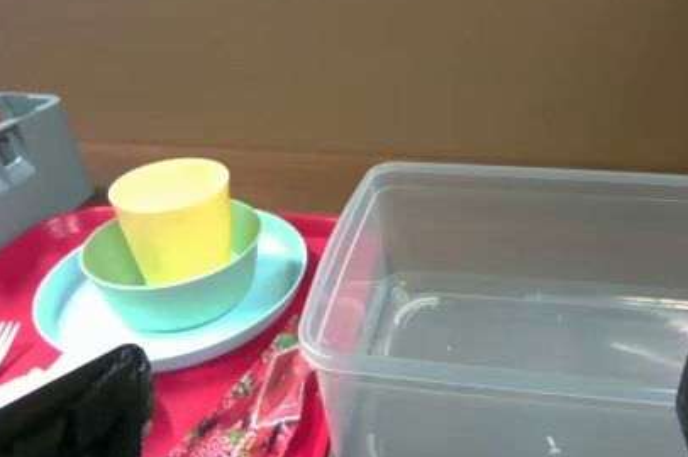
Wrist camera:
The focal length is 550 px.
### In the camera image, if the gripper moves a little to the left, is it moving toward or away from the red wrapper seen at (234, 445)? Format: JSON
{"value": "toward"}

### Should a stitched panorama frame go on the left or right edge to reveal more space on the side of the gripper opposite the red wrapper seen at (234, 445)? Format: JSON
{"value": "right"}

